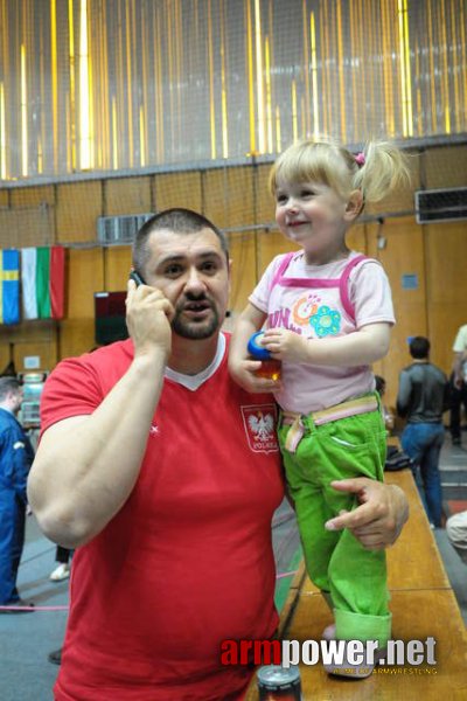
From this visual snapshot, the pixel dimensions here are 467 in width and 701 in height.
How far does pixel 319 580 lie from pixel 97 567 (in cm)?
50

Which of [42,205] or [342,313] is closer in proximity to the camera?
[342,313]

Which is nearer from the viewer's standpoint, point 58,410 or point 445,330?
point 58,410

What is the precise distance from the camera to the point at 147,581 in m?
1.36

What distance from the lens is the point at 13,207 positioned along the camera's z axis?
12312 mm

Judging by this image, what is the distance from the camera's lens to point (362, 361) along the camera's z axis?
4.56 feet

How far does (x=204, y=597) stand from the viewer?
136 cm

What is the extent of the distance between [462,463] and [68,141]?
8.70m

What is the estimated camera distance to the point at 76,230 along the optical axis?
12.2 metres

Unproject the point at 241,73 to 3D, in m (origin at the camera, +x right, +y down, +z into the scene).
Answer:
(0.13, -4.63, 10.59)

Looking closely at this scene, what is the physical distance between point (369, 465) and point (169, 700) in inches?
25.8

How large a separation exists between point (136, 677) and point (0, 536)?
3.91 m

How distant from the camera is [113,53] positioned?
1093 cm

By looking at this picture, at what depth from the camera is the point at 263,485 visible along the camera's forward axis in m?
1.46

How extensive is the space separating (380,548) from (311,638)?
362mm

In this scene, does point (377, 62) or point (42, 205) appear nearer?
point (377, 62)

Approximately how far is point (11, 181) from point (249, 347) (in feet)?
39.3

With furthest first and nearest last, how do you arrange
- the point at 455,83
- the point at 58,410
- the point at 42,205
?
1. the point at 42,205
2. the point at 455,83
3. the point at 58,410

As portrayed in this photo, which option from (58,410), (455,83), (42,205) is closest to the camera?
(58,410)

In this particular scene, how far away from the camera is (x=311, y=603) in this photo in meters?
1.91

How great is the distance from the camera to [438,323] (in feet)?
35.2

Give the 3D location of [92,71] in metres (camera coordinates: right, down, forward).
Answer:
(-2.45, -4.86, 11.06)

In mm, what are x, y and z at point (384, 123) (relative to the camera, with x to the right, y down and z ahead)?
(2434, -3655, 10211)
